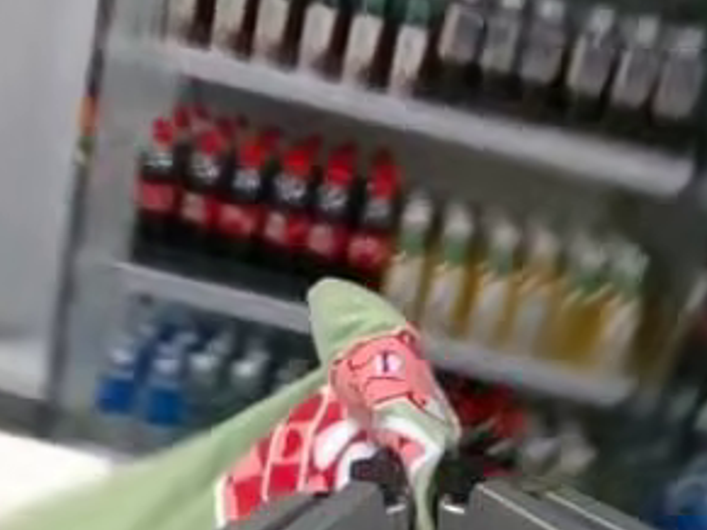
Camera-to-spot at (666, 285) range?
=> 1.26 m.
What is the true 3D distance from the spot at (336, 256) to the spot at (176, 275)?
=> 0.26 m.
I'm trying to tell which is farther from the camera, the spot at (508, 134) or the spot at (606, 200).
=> The spot at (606, 200).
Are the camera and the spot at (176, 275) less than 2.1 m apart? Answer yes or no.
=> Yes.
